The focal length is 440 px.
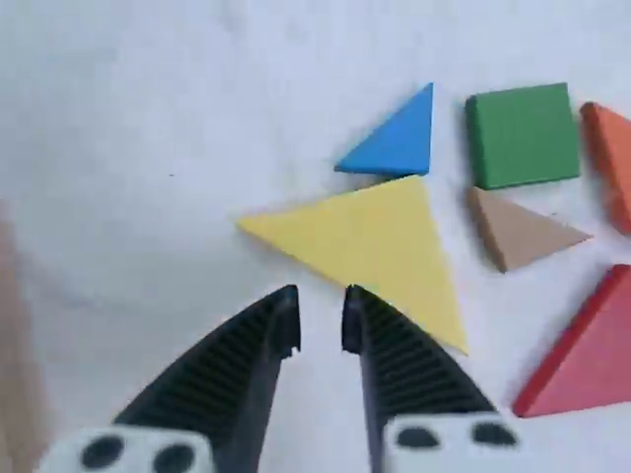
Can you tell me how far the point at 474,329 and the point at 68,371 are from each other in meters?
0.150

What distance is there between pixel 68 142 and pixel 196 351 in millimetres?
111

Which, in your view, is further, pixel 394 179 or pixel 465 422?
pixel 394 179

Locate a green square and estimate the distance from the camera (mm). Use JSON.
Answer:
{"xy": [522, 134], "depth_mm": 158}

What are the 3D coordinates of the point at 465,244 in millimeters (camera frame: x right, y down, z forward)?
(52, 3, 165)

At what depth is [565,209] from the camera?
16.6cm

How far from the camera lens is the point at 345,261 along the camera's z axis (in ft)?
0.515

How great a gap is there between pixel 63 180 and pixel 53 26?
0.058 m

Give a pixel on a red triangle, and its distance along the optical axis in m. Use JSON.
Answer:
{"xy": [582, 360], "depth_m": 0.157}

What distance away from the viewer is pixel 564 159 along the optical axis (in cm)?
15.8

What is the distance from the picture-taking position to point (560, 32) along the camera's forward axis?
16.7 centimetres

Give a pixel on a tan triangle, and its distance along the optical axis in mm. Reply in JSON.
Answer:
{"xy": [518, 236], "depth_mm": 158}

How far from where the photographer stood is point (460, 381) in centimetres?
9.1

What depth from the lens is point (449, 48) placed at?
16.7 centimetres

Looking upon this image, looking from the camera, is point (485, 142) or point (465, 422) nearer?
point (465, 422)

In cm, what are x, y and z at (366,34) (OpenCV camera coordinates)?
(1.5, -7.5, 16.7)

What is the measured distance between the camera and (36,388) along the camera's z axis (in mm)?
162

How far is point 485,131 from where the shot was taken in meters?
0.158

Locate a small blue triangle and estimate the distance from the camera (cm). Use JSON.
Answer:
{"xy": [399, 138], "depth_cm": 15.8}

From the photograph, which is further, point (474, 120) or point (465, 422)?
point (474, 120)

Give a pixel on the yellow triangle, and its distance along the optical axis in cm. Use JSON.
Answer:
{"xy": [370, 241], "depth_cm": 15.7}

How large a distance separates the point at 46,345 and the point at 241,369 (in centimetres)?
10.9
